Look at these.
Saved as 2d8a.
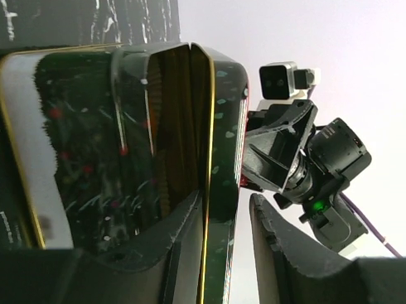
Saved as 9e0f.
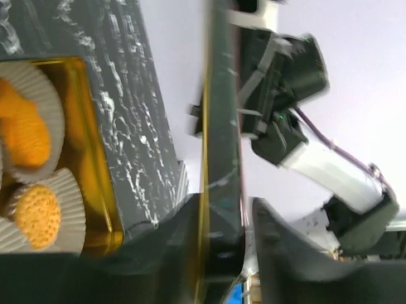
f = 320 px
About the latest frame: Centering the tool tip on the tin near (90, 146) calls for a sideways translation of five inches left.
